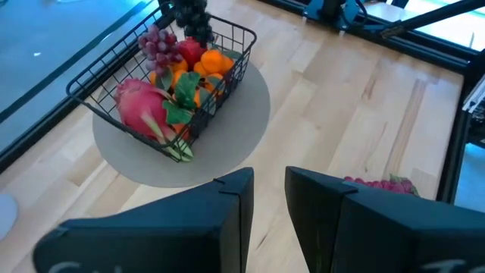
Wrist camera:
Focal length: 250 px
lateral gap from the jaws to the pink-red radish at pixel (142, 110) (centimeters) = left by 18.8
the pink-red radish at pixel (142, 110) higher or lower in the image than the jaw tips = higher
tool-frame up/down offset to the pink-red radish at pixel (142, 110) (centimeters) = down by 4.3
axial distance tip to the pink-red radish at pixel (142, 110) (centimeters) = 31.9
